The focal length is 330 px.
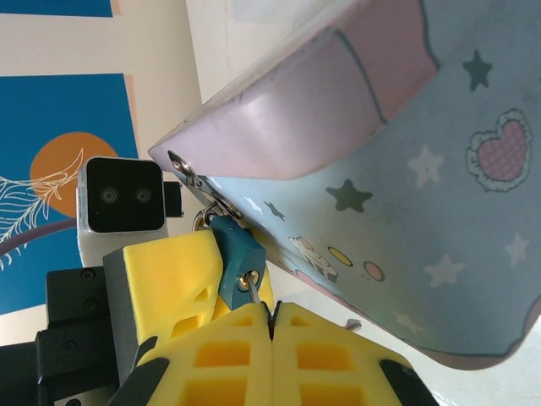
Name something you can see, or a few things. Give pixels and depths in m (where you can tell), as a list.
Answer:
- key [252, 288]: 0.114 m
- pale blue cartoon-printed tin [406, 194]
- small dark bluish padlock [238, 255]: 0.109 m

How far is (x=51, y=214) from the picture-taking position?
0.605 meters

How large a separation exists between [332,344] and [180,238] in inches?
2.54

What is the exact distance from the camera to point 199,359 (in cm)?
6.8

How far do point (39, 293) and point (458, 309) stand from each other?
71.5 centimetres

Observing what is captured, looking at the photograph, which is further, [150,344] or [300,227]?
[150,344]

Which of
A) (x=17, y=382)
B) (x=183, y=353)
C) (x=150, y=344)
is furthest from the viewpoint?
(x=17, y=382)

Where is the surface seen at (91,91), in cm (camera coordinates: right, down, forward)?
(-33.6, -21.0, 62.8)

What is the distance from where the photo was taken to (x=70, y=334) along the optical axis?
0.466 feet

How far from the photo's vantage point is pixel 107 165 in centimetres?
18.1

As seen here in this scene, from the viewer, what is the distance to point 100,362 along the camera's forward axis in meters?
0.144

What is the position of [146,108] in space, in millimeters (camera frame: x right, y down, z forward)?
(-245, -188, 667)

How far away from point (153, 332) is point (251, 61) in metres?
0.358

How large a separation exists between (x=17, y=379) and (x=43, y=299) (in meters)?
0.514

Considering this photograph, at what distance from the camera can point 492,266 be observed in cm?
6.4

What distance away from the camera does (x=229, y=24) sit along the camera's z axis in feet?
1.444

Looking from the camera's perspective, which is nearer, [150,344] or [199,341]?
[199,341]

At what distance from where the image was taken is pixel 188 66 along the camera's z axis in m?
0.697
